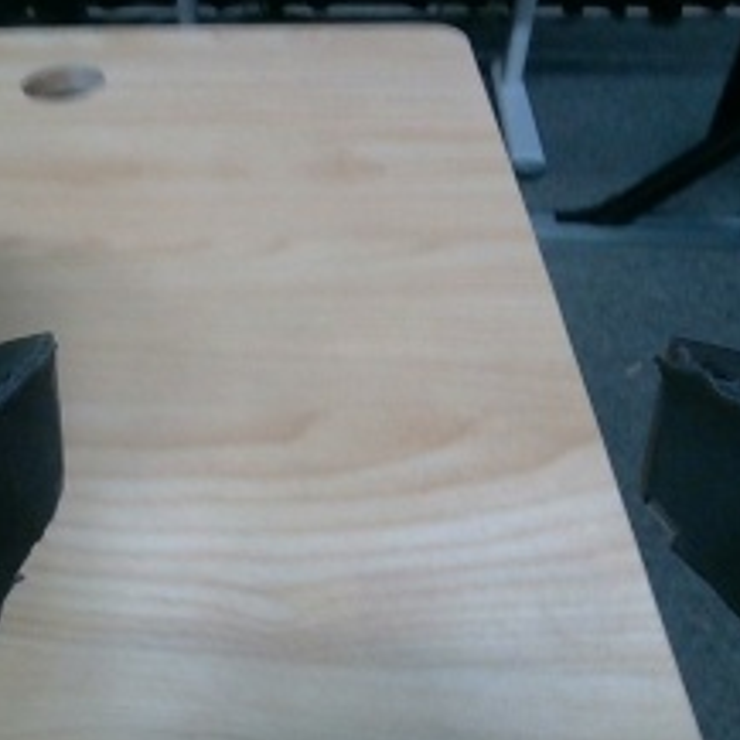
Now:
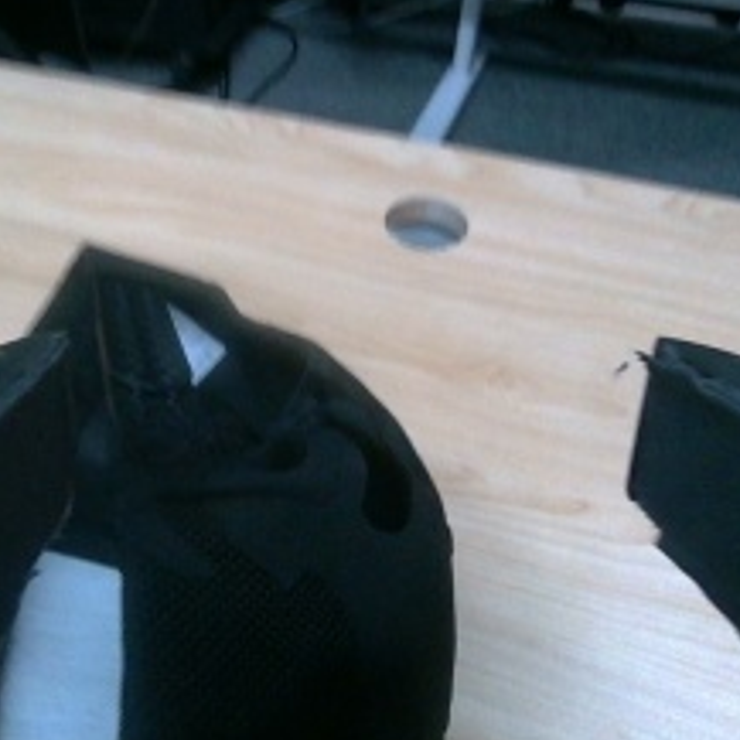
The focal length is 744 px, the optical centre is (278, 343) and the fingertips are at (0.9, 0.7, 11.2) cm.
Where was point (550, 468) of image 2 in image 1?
[173, 224]
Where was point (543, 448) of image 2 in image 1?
[168, 211]
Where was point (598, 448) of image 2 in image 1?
[221, 201]
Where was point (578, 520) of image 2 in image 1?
[199, 254]
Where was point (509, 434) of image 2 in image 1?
[136, 209]
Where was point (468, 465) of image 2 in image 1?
[94, 236]
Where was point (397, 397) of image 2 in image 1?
[23, 205]
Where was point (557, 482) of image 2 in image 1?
[179, 232]
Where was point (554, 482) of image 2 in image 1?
[176, 232]
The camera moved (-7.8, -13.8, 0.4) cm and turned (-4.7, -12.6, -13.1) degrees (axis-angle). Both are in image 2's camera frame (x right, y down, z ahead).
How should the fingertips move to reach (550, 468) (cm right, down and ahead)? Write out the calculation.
Match in image 1: (173, 224)
Lens distortion: small
Corrected for the turn = (173, 224) rotated by (4.7, 12.6, 13.1) degrees = (373, 159)
Disparity in y = 159 - 468 = -309 px
Pixels from centre = 159 - 343 = -184 px
Depth = (focal length * move down - pixels from centre * move ahead) / disparity = (744 * (-13.8) - (-184) * 0.4) / (-309) = (-10267.2 - (-73.6)) / (-309) = -10193.6 / (-309) = 33.0 cm
Right of the camera = (x - centre x) * depth / focal length = (550 - 278) * 33.0 / 744 = 12.1 cm
Down from the camera = (y - centre y) * depth / focal length = (468 - 343) * 33.0 / 744 = 5.5 cm
From the fingertips = (right, down, depth) - fingertips = (12.1, 5.5, 33.0) - (0.9, 0.7, 11.2) = (11.2, 4.8, 21.8) cm
Between the fingers? no
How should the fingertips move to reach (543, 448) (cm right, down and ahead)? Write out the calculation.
Match in image 1: (168, 211)
Lens distortion: small
Corrected for the turn = (168, 211) rotated by (4.7, 12.6, 13.1) degrees = (371, 145)
Disparity in y = 145 - 448 = -303 px
Pixels from centre = 145 - 343 = -198 px
Depth = (focal length * move down - pixels from centre * move ahead) / disparity = (744 * (-13.8) - (-198) * 0.4) / (-303) = (-10267.2 - (-79.2)) / (-303) = -10188 / (-303) = 33.6 cm
Right of the camera = (x - centre x) * depth / focal length = (543 - 278) * 33.6 / 744 = 12.0 cm
Down from the camera = (y - centre y) * depth / focal length = (448 - 343) * 33.6 / 744 = 4.7 cm
From the fingertips = (right, down, depth) - fingertips = (12.0, 4.7, 33.6) - (0.9, 0.7, 11.2) = (11.1, 4.0, 22.4) cm
Between the fingers? no
